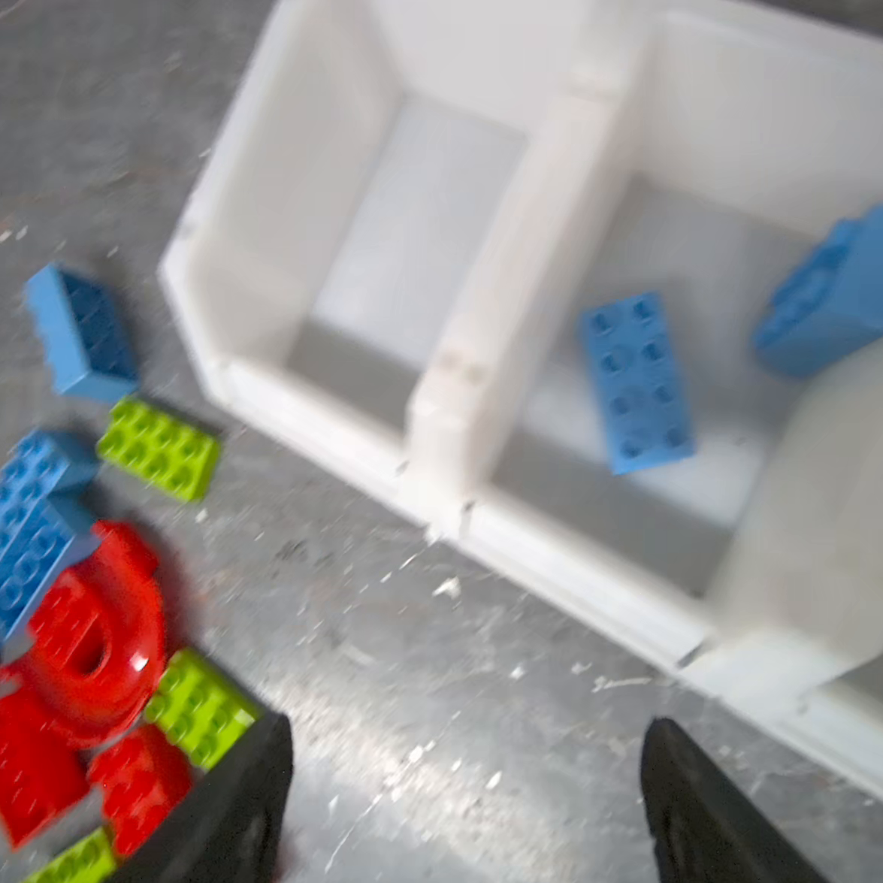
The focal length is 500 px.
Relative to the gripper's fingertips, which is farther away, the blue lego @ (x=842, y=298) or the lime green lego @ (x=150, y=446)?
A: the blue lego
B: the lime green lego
B

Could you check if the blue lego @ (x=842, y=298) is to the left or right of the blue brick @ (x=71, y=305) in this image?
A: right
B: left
A

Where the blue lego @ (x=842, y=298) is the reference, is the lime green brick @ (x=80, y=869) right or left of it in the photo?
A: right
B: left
B

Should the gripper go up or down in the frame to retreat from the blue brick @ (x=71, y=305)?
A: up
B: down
B

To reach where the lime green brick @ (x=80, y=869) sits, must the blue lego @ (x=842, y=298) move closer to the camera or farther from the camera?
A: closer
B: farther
B

